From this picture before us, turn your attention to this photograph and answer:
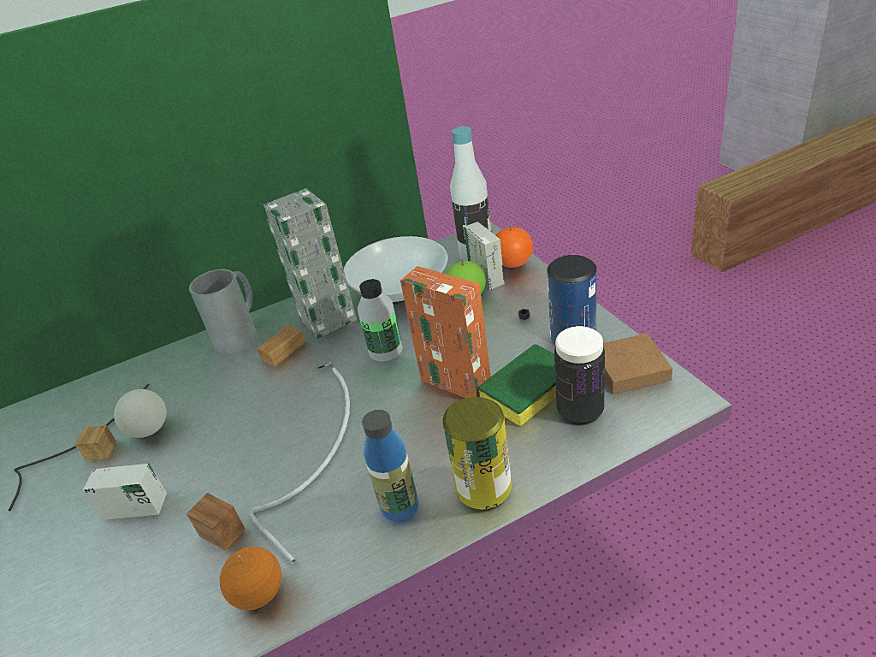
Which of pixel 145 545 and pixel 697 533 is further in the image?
pixel 697 533

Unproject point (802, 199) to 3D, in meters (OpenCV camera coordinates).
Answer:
(1.163, -0.410, 2.187)

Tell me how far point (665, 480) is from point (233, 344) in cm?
104.9

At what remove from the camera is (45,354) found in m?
1.414

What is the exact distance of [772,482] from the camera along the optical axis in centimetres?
155.1

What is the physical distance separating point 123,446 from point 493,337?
1.787 feet

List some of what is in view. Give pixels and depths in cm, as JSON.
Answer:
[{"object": "block", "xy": [96, 442], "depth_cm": 91.7}]

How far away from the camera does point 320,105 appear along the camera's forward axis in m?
1.412

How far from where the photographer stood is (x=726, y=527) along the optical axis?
58.15 inches

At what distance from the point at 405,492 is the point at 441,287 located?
249 millimetres

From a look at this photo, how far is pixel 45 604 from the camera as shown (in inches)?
30.17

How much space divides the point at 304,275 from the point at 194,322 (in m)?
0.622

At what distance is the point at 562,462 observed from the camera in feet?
2.699

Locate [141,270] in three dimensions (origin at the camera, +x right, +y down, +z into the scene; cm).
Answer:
(-61.2, -11.9, 141.6)

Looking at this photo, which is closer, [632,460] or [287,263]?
[632,460]

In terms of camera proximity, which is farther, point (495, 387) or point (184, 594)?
point (495, 387)

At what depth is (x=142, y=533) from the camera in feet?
2.711

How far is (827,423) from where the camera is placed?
1660 millimetres
